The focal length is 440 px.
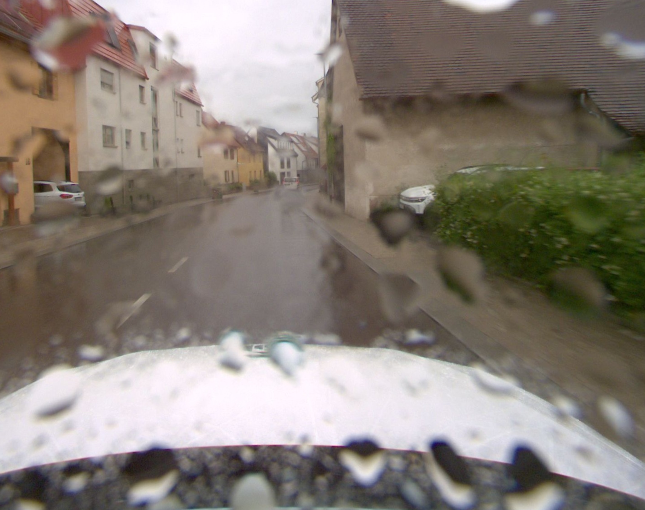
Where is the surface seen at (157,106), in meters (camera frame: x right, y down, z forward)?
(-11.38, -9.93, 27.73)

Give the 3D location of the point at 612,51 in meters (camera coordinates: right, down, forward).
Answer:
(9.65, -6.82, 15.48)

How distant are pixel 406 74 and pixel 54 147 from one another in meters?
15.4

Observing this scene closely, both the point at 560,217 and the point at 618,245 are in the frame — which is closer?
the point at 618,245

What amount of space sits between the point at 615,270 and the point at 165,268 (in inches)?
250

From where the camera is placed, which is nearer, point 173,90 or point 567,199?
point 567,199

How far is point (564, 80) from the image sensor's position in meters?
14.5

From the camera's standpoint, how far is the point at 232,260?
8.62 metres

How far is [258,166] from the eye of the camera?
66189 mm

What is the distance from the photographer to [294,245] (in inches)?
412

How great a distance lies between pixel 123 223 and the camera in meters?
16.6

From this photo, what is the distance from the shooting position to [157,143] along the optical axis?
28208 millimetres

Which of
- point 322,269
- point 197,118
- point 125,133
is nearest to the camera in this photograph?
point 322,269

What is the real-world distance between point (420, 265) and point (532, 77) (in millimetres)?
10201

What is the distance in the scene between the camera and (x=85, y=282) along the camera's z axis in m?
19.7

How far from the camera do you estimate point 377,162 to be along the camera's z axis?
14788 mm

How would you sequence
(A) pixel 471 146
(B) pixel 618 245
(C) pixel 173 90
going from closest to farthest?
(B) pixel 618 245 → (A) pixel 471 146 → (C) pixel 173 90

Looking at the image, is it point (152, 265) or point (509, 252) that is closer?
point (509, 252)

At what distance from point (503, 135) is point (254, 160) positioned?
5321cm

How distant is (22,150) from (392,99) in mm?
13654

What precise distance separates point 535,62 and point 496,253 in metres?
11.2

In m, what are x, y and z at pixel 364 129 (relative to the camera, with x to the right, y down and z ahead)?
(1.34, -4.15, 14.52)

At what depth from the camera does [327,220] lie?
16.2 m
